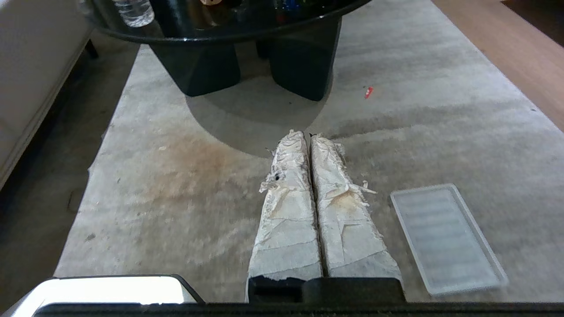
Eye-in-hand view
the lid seen at (445, 238) max extent: 0.274 metres
distance from camera to the lid seen at (445, 238): 0.708 metres
